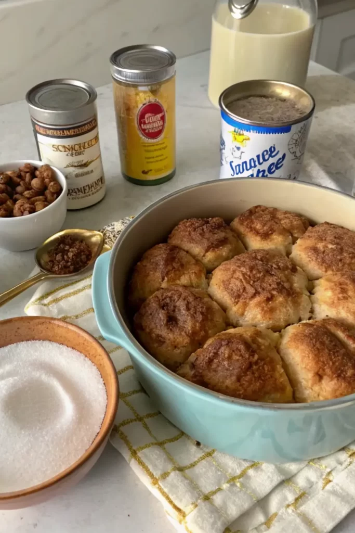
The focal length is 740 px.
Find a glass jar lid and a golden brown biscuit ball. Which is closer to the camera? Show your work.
Glass jar lid: at (142, 64), depth ≈ 76.0 cm
Golden brown biscuit ball: at (240, 365), depth ≈ 56.9 cm
Depths: 56.9 < 76.0
Closer: golden brown biscuit ball
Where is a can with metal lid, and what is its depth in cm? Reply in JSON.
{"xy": [145, 112], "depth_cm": 76.9}
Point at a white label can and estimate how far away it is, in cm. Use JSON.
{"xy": [69, 137], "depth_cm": 74.3}
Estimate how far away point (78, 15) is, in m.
0.953
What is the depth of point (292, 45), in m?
0.876
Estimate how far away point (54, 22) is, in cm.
94.3
